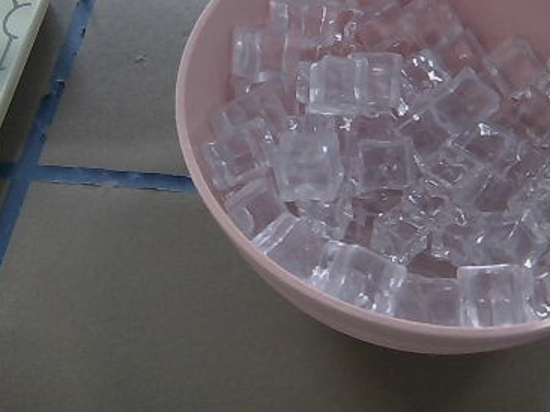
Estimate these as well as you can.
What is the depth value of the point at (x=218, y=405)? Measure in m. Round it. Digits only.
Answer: 0.30
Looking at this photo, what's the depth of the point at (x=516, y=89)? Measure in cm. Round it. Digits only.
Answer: 32
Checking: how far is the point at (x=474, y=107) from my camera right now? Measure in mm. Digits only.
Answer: 308
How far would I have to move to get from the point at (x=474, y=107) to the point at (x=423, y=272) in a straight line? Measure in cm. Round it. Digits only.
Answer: 8
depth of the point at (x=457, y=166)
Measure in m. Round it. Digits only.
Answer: 0.30
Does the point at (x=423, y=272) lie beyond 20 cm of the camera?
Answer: yes
